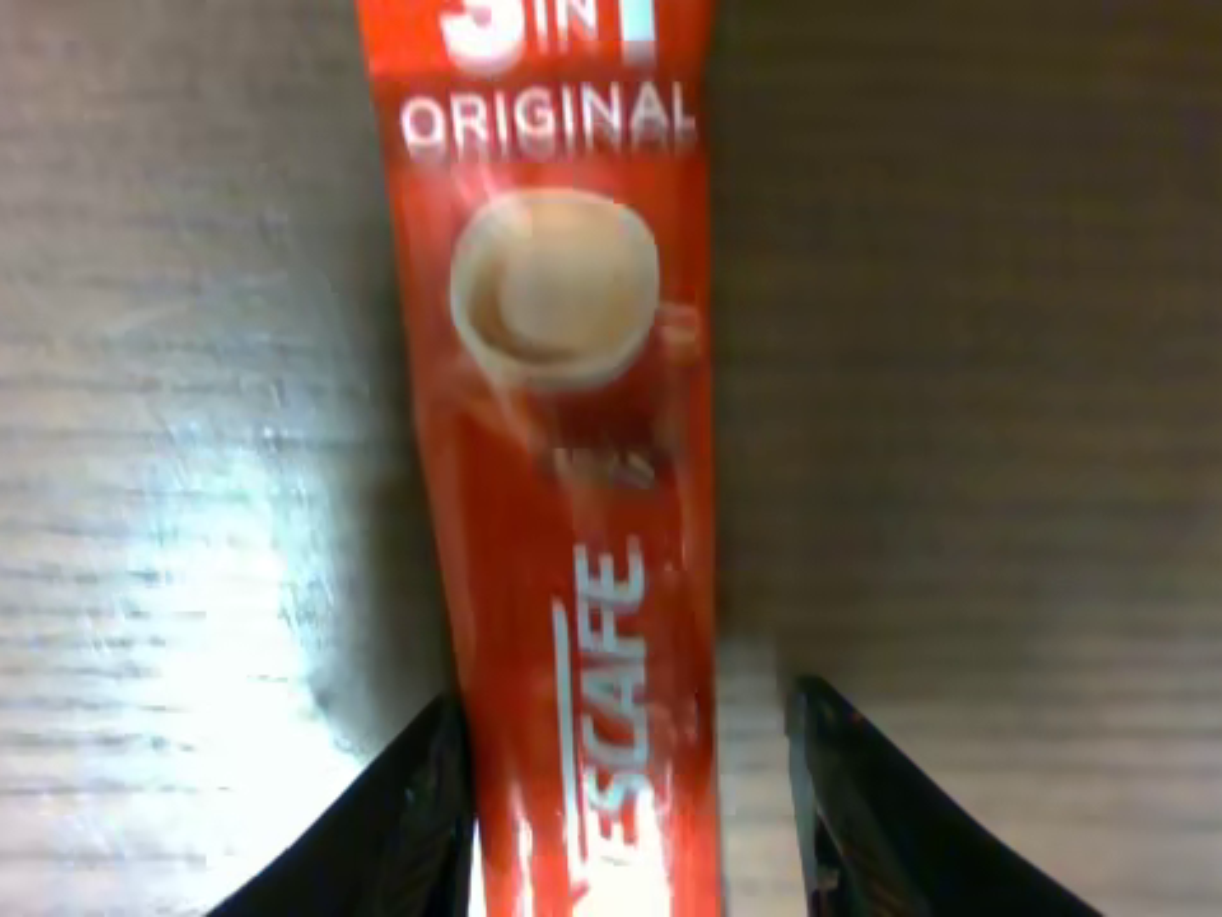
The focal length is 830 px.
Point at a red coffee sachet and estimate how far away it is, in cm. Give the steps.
Position in the image: (561, 383)
Opposite edges: (422, 459), (710, 456)
Apparent span = √((710 - 422)² + (459 - 456)²) = 288 px
Actual span ≈ 2.7 cm
Distance from the camera = focal length × actual span / apparent span = 830 × 2.7 / 288 = 7.8 cm
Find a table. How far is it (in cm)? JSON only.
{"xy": [1123, 383], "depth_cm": 9.2}
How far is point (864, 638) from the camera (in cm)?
9.8
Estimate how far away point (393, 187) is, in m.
0.07
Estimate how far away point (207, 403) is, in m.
0.08
